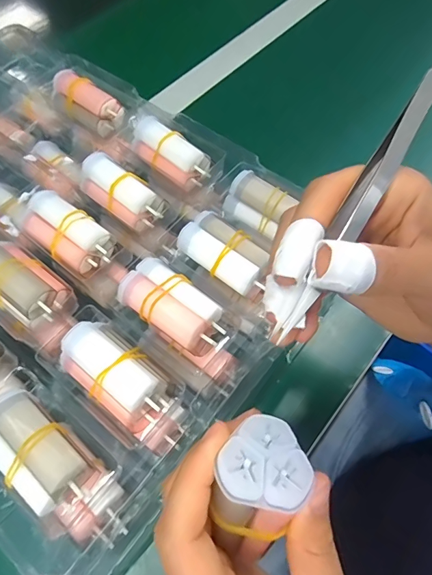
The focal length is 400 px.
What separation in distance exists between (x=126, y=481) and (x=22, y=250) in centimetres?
16.8

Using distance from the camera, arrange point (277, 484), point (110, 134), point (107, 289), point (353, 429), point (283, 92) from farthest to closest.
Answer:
point (283, 92), point (353, 429), point (110, 134), point (107, 289), point (277, 484)

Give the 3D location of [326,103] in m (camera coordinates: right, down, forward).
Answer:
(0.259, -0.431, 0.936)

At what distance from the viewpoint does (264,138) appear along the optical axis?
3.553ft

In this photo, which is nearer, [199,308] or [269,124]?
[199,308]

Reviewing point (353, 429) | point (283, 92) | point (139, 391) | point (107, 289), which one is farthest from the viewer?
point (283, 92)

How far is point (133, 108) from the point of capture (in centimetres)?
34.8

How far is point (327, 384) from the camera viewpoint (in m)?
0.34

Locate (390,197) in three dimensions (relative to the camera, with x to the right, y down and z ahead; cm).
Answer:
(7.4, -3.8, 16.8)

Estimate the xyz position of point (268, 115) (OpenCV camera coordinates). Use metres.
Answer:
(0.136, -0.441, 1.025)

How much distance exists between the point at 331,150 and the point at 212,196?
31.49 inches

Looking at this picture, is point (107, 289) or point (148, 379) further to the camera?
point (107, 289)

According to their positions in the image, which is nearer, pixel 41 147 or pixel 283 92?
pixel 41 147

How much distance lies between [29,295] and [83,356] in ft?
0.18

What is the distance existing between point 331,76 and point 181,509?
3.151 feet

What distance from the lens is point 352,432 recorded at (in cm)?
41.8

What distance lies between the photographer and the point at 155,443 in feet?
0.80

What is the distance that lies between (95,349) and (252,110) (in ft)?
3.14

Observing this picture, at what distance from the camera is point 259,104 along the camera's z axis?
101.3cm

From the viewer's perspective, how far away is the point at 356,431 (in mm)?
415

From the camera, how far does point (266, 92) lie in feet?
3.21

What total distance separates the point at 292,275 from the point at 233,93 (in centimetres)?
99.3

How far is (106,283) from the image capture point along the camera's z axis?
0.952 ft
